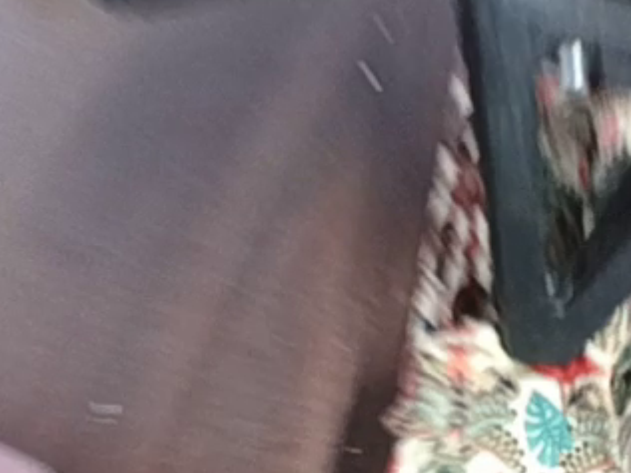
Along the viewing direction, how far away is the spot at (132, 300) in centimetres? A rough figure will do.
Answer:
Estimated at 19 cm.
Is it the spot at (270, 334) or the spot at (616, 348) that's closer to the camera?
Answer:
The nearer one is the spot at (616, 348).
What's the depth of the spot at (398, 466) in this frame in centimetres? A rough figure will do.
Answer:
I'd say 12 cm.
